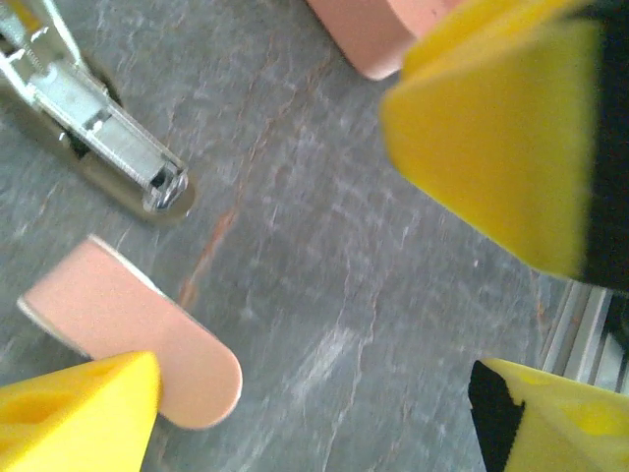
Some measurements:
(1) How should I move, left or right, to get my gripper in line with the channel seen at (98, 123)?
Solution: left
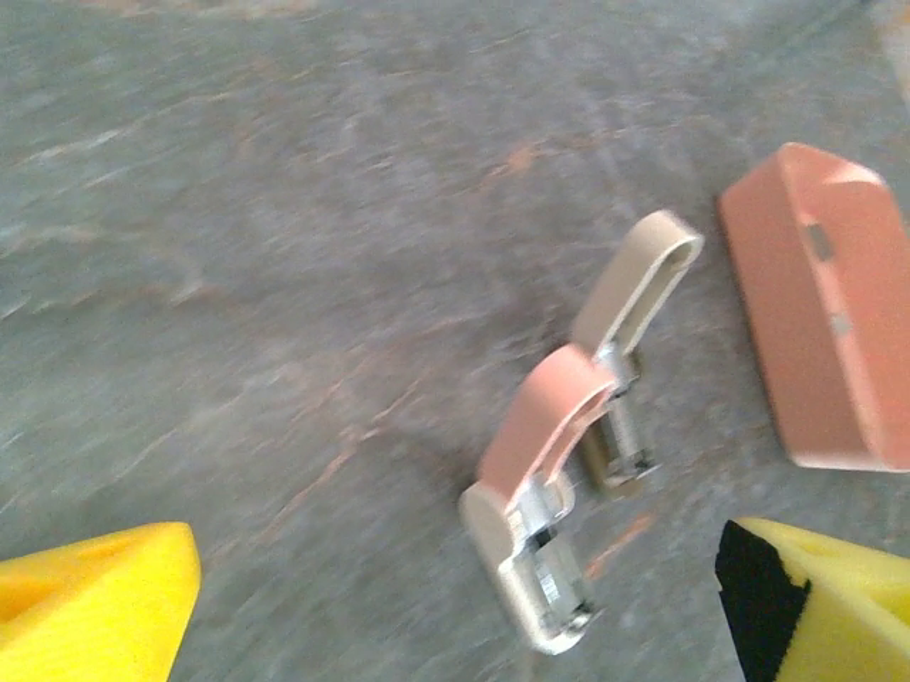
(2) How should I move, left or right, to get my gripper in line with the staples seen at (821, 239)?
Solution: right
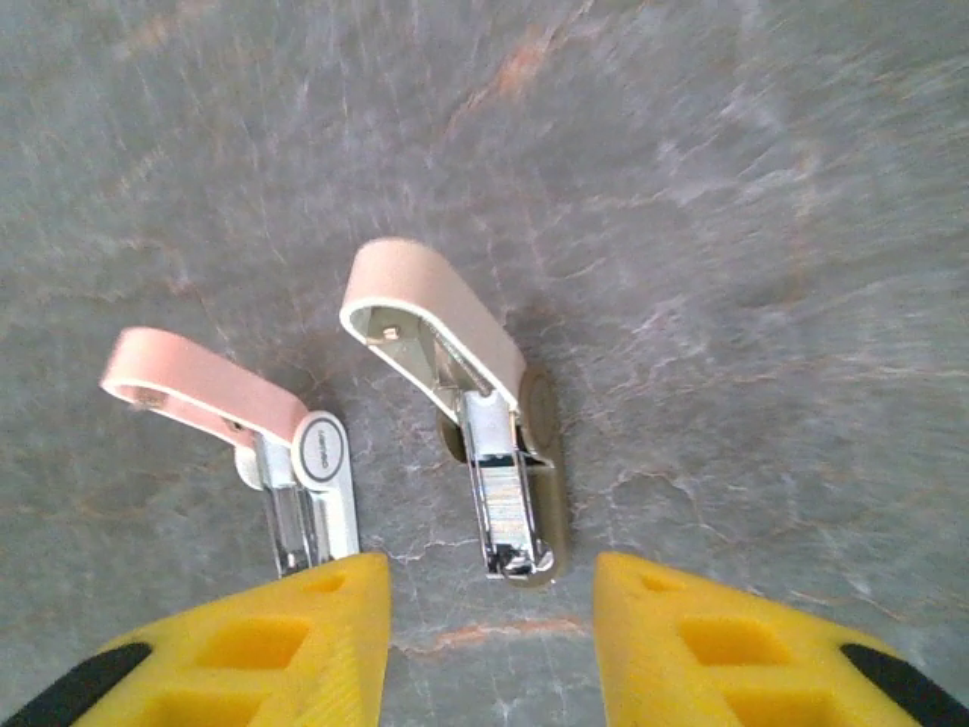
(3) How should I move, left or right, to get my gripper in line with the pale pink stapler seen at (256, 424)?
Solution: left
